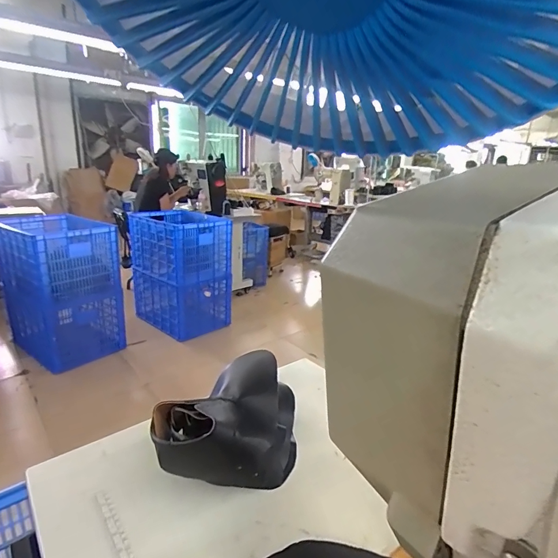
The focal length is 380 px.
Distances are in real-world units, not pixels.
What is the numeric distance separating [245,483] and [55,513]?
23.9 cm

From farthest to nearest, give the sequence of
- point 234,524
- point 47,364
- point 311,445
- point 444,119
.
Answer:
point 47,364 > point 311,445 > point 234,524 > point 444,119

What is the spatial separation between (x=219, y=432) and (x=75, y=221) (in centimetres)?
232.4

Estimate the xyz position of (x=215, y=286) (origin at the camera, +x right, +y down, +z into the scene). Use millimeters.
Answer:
(-449, 55, 2691)

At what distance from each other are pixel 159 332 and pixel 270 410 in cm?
236.3

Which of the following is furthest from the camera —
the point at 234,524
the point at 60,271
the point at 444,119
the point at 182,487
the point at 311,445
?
the point at 60,271

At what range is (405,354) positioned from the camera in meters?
0.126

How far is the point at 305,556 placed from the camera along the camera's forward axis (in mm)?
399

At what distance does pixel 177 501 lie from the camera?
500 mm

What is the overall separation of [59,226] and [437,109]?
2.688 m

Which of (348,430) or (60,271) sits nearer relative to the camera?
(348,430)

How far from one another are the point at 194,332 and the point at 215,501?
2348mm

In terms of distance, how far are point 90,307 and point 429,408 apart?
247.0 centimetres

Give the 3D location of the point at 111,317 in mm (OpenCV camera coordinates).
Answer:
(-1048, 240, 2367)

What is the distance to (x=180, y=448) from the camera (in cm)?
46.0

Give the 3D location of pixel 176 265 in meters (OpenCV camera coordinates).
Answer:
(-0.693, -0.091, 2.547)

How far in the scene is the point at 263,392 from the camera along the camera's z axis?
1.836ft

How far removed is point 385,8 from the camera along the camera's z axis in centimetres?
9.1

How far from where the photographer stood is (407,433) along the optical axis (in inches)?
5.60

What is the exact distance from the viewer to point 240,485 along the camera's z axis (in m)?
0.514

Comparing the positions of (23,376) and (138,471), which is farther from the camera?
(23,376)

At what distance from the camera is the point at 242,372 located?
59.0 cm

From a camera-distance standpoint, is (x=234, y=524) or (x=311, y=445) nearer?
(x=234, y=524)
